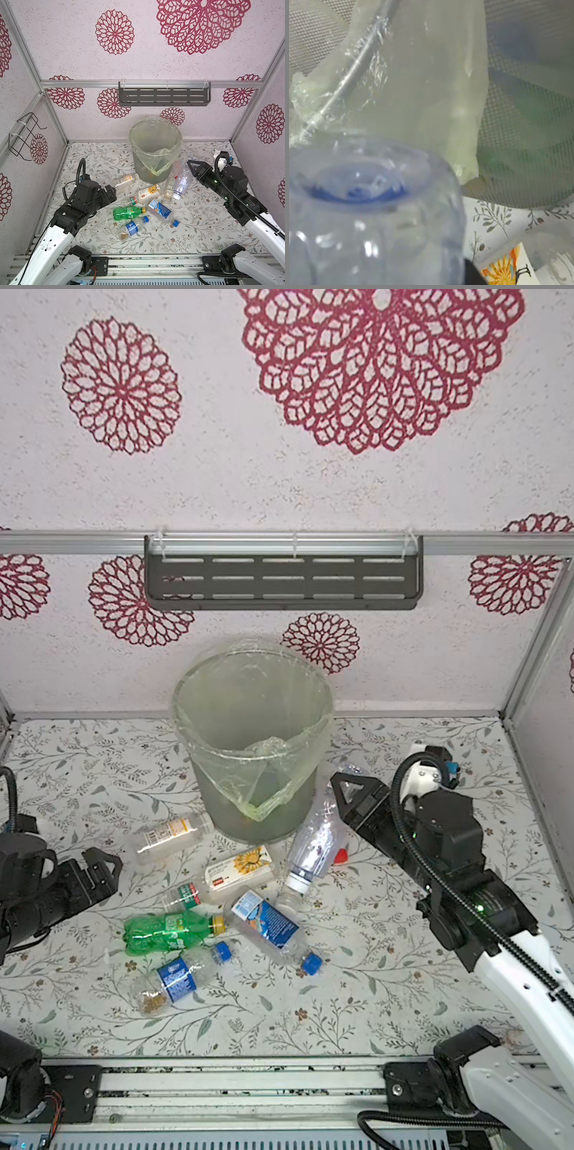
### Depth estimate for pixel [416, 28], please. [mm]
192

### From where this photo was taken, how far away is pixel [547, 162]? [mm]
350

### camera to pixel [529, 215] distance pls
[mm]
431

### Tell me how far into the scene pixel [498, 170] sits, measured from the camera. [mm]
334

